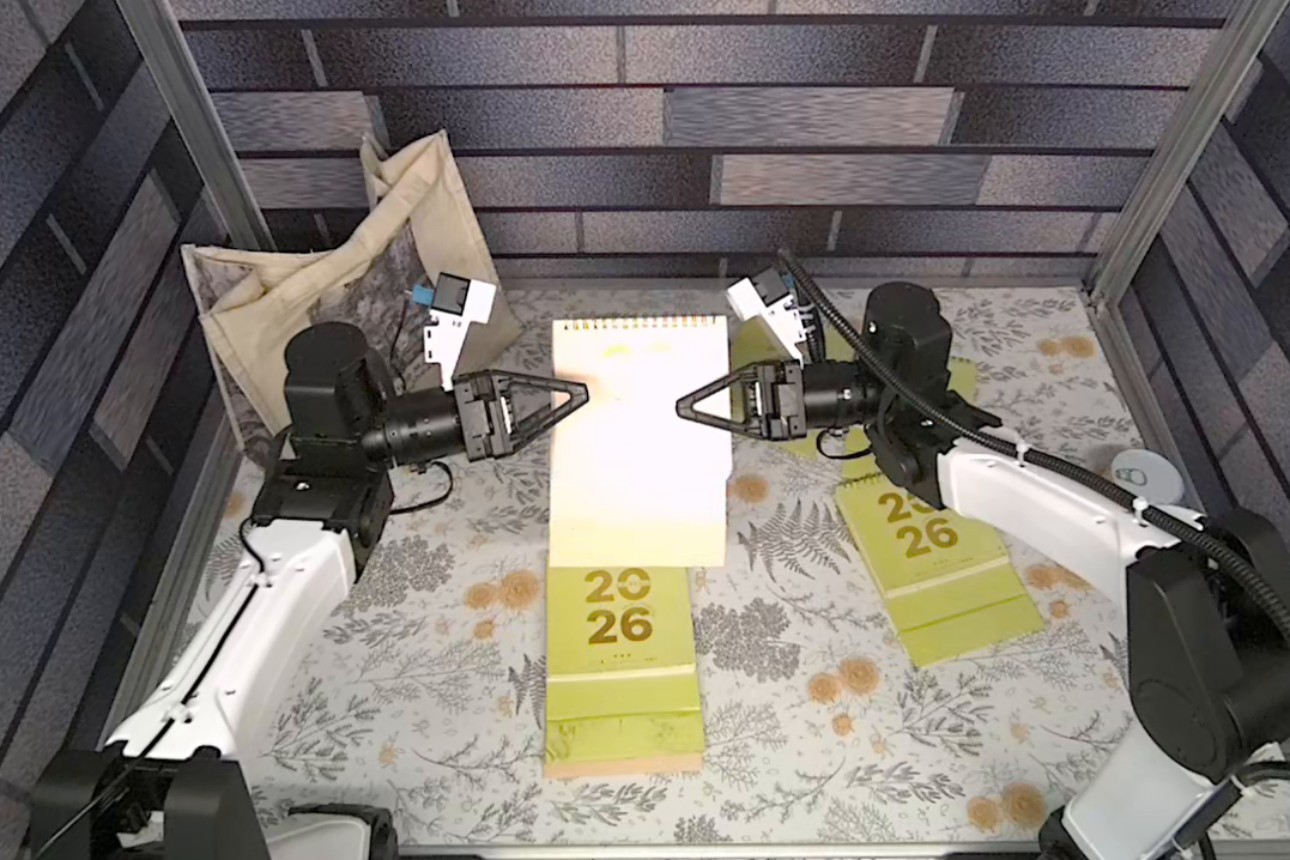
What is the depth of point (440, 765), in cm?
83.7
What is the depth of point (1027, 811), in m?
0.81
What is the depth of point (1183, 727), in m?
0.49
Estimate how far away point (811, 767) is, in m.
0.83
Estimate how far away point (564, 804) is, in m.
0.81
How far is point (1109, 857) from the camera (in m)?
0.63
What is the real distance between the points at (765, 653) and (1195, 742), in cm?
46.8
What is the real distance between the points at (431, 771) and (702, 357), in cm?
48.0
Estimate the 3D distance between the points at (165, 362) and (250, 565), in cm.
58.0
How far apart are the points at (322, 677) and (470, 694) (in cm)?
15.3
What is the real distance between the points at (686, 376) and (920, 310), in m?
0.20
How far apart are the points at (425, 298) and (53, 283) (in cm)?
40.1
